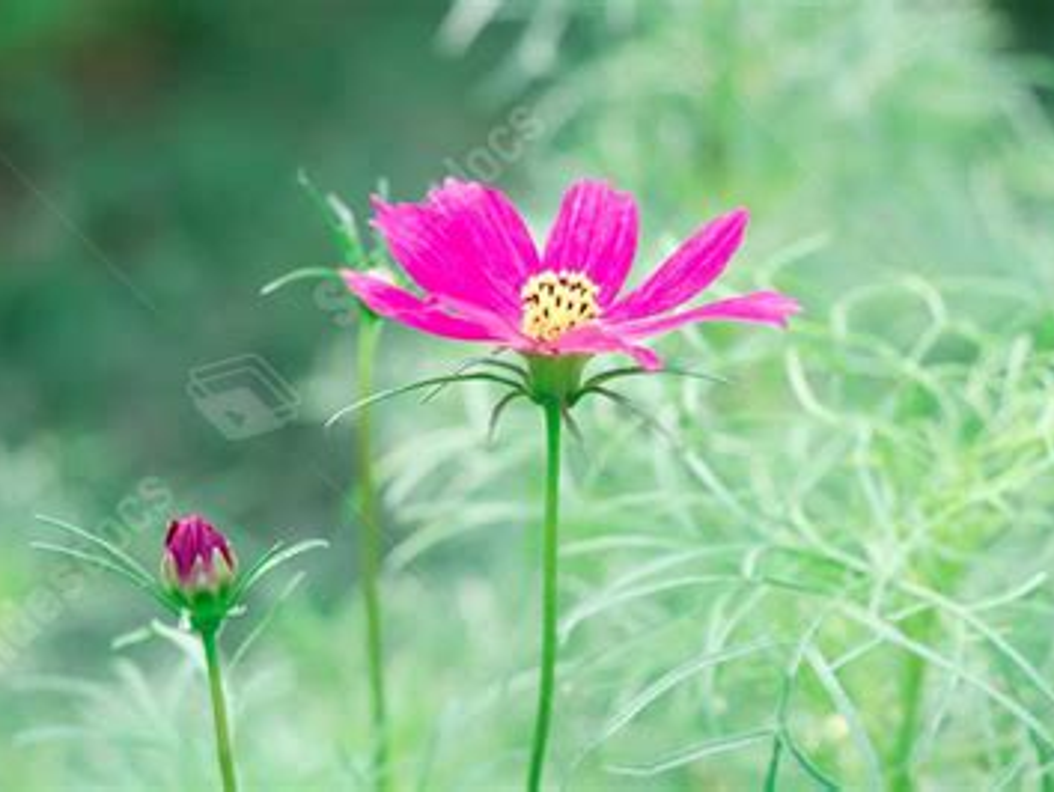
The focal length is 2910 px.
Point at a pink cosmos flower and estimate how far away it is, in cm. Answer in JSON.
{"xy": [552, 281], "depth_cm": 44.6}
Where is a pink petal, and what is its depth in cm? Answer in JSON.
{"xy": [716, 314], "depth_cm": 42.4}
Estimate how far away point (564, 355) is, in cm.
42.8
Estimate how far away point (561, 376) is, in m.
0.43
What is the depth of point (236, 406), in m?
0.58
